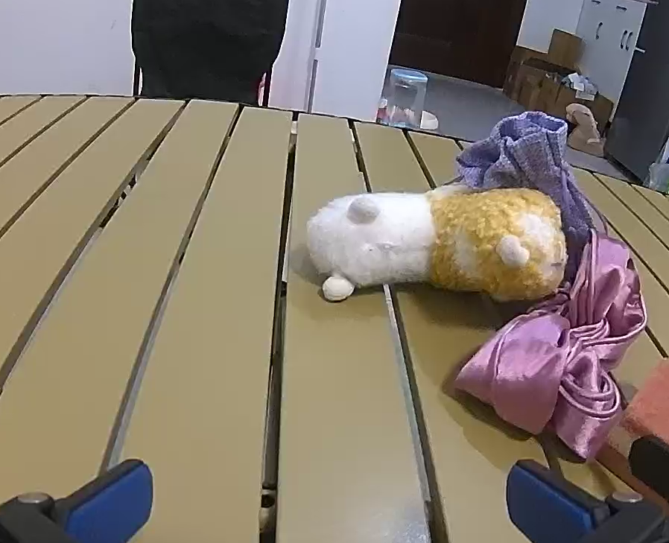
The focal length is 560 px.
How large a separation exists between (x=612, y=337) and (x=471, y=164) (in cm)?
11.3

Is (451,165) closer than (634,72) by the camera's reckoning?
Yes

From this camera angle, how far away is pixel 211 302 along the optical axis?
274 mm

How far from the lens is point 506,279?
0.250 m

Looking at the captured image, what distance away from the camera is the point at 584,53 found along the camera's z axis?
3.539m

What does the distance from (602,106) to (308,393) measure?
11.459 ft

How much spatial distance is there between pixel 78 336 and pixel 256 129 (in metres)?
0.335

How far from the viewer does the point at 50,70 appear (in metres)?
1.593

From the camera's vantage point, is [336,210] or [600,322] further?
[336,210]

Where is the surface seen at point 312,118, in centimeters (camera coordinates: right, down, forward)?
(-2.3, -16.2, 57.6)

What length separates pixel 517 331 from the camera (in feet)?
0.737

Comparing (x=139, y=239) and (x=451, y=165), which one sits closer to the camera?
(x=139, y=239)

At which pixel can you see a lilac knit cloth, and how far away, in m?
[528, 162], 0.262 m

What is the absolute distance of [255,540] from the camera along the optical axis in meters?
0.164

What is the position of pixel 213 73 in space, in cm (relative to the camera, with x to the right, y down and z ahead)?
(-27.6, -46.2, 121.1)

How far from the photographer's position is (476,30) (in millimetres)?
3695

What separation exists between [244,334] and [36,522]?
179 mm

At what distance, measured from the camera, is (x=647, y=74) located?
8.023 feet
